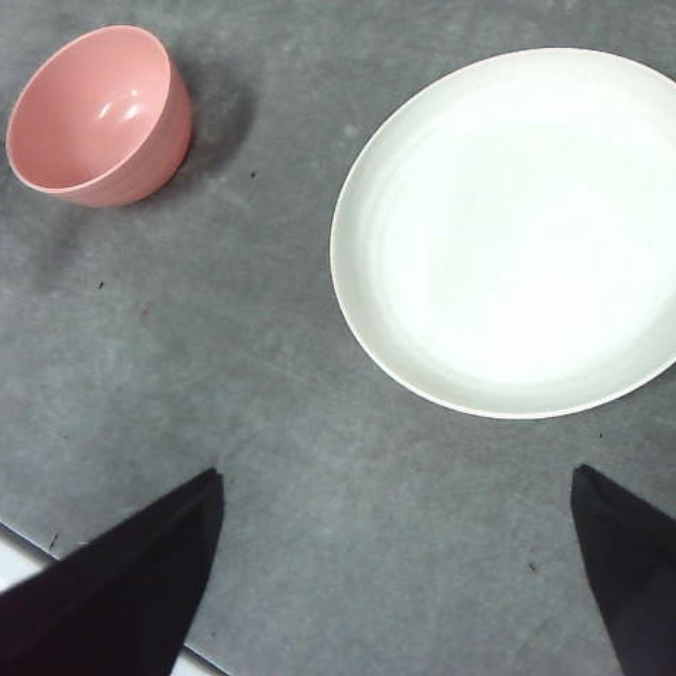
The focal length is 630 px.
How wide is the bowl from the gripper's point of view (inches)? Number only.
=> 4.6
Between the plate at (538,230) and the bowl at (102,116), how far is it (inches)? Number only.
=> 12.3
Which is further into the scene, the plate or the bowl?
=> bowl
